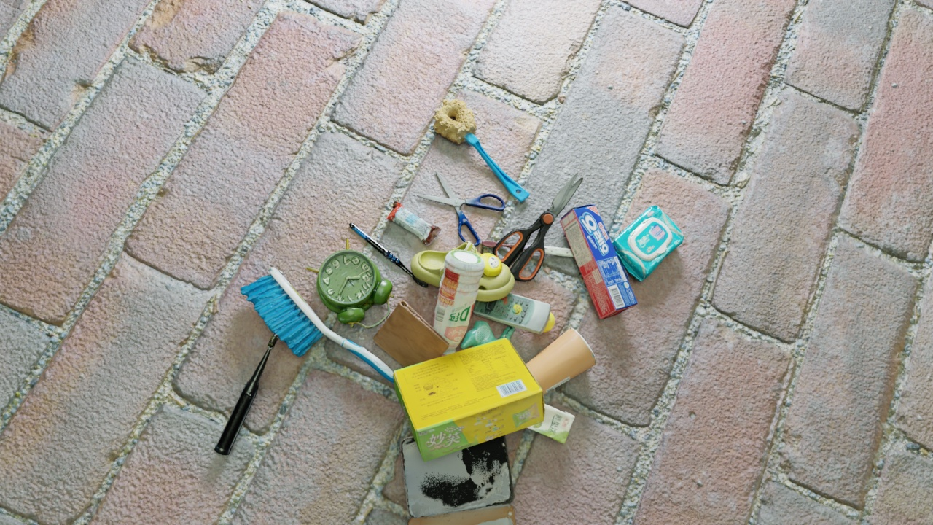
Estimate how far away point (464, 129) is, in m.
1.275
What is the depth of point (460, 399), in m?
1.053
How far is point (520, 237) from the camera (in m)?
1.228
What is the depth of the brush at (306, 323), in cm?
115.3
